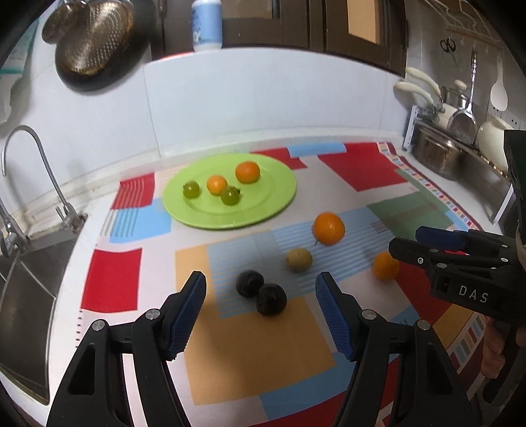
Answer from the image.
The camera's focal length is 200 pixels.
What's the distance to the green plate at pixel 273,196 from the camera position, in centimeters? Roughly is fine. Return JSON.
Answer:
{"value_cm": 30}
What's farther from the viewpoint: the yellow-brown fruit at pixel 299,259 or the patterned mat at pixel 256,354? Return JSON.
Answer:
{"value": "yellow-brown fruit"}
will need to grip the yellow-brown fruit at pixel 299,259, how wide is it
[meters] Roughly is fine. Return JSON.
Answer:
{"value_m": 0.03}
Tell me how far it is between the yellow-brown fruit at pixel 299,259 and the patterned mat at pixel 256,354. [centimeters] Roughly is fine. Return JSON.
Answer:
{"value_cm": 10}
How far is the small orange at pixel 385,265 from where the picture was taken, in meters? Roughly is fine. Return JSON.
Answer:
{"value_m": 0.19}
